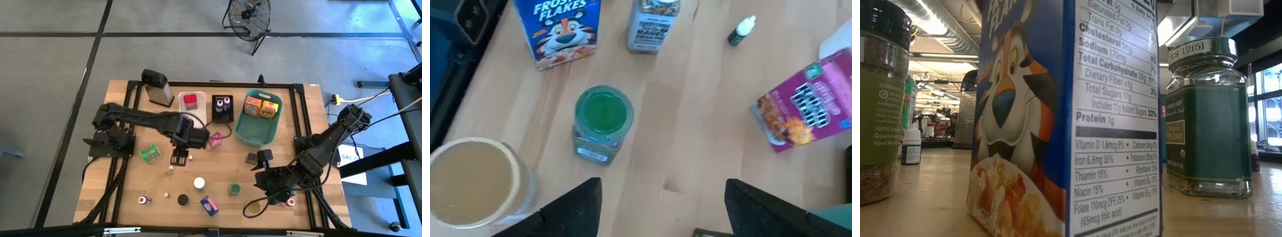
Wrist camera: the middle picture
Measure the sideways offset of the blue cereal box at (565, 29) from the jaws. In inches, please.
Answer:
3.4 in left
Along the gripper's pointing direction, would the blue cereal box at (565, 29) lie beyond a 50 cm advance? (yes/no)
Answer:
no
